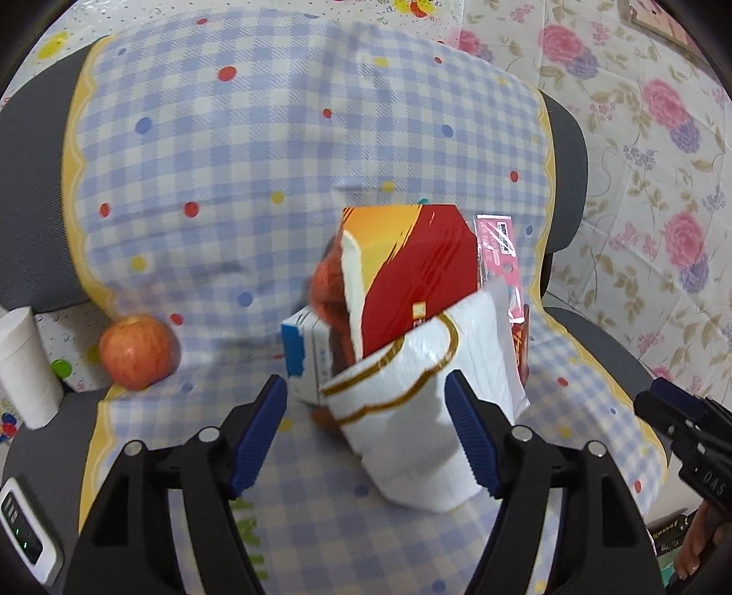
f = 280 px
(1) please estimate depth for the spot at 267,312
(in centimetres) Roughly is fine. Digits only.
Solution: 26
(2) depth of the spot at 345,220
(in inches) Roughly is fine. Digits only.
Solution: 5
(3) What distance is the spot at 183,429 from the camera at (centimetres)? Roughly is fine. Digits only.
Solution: 17
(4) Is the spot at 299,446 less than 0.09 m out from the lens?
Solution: no
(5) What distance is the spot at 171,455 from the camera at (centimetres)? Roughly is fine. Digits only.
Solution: 6
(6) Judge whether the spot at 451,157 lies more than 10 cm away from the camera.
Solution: yes
